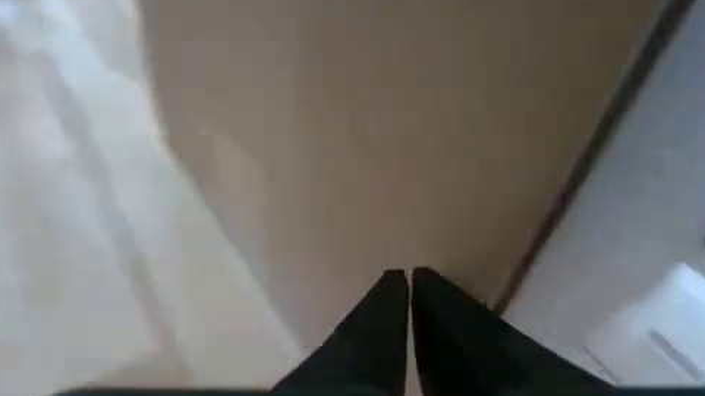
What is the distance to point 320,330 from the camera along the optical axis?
184mm

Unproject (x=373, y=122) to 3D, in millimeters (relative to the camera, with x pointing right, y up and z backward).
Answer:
(5, 17, -110)

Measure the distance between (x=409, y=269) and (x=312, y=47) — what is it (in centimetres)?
6.1

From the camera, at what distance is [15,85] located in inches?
13.62

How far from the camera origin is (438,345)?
0.078m

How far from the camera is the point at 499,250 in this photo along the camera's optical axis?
9.0cm

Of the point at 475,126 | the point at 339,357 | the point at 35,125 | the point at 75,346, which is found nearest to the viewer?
the point at 339,357

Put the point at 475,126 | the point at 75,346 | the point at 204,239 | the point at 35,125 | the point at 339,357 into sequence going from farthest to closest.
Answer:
1. the point at 35,125
2. the point at 204,239
3. the point at 75,346
4. the point at 475,126
5. the point at 339,357

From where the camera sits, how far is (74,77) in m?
0.365

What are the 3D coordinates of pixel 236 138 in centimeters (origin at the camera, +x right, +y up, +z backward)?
(-4.6, 2.3, -19.2)

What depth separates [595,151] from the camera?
0.228 feet

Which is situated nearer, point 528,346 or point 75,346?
point 528,346

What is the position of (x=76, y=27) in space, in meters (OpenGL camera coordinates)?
(-0.238, 0.147, -0.422)

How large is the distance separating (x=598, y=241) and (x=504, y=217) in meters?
0.029

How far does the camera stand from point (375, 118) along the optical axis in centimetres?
10.9

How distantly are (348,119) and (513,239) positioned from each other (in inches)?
2.07

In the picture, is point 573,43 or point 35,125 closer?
point 573,43

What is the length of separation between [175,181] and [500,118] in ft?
0.813

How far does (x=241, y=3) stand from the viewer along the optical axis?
0.149 metres

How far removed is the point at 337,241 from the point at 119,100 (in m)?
0.272

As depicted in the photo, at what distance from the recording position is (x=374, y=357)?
6.4cm

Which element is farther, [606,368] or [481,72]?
[606,368]

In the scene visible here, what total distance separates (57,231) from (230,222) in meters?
0.093
